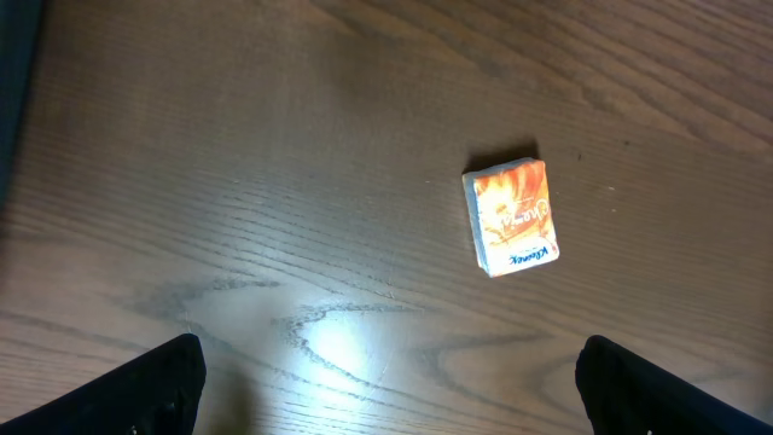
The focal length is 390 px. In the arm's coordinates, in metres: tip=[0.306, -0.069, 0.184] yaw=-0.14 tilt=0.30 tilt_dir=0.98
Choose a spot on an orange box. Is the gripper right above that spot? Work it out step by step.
Orange box: at (505, 189)
Where the gripper would land: (352, 214)
Error right in the picture ≈ 0.101 m
Error up in the picture ≈ 0.021 m
Picture right, in the arm's axes = (cos(yaw), sin(yaw)) = (cos(-0.14), sin(-0.14)) = (0.990, -0.140)
Picture up, in the arm's axes = (-sin(yaw), cos(yaw)) = (0.140, 0.990)
Move = error right × picture right + error up × picture up = 0.101 × (0.990, -0.140) + 0.021 × (0.140, 0.990) = (0.103, 0.007) m
Target = tip + move = (0.306, -0.069) + (0.103, 0.007) = (0.409, -0.062) m
Length of the move = √(0.103² + 0.007²) = 0.103 m
Lined up (within 0.02 m)? 0.103 ≥ 0.02, so no
